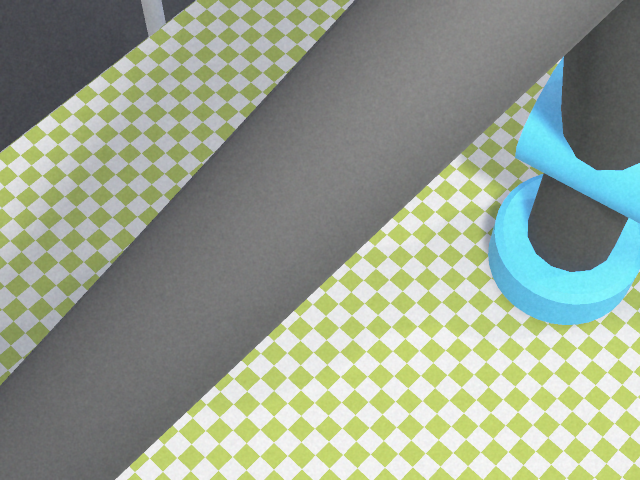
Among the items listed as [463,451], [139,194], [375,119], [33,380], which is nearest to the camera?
[375,119]

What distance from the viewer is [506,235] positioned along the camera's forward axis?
614 millimetres

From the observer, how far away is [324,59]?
0.287 metres

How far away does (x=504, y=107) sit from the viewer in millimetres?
288

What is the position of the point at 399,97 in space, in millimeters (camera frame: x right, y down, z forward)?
(19, -34, 276)

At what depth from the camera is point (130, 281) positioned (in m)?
0.321

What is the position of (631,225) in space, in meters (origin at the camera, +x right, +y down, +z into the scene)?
(0.168, -0.008, 0.617)

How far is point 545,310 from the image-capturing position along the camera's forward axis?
613 mm

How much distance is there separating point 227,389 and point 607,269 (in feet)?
0.693

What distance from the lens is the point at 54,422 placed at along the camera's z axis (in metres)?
0.339

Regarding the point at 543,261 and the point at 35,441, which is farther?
the point at 543,261

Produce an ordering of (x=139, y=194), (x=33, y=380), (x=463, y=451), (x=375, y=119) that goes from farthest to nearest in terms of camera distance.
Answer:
(x=139, y=194) > (x=463, y=451) > (x=33, y=380) > (x=375, y=119)

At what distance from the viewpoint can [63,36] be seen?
1.755 m

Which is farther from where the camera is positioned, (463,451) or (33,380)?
(463,451)

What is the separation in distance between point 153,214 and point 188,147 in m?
0.049

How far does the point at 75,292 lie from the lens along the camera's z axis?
0.637 m

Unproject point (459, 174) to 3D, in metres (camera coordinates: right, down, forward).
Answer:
(0.082, -0.038, 0.672)

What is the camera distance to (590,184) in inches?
20.25

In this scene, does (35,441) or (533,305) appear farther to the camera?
(533,305)

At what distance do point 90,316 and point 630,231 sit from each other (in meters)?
0.369

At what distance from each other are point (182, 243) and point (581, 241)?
0.313 m

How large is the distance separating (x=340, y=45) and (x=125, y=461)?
150 mm

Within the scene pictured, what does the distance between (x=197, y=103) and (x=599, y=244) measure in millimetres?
260
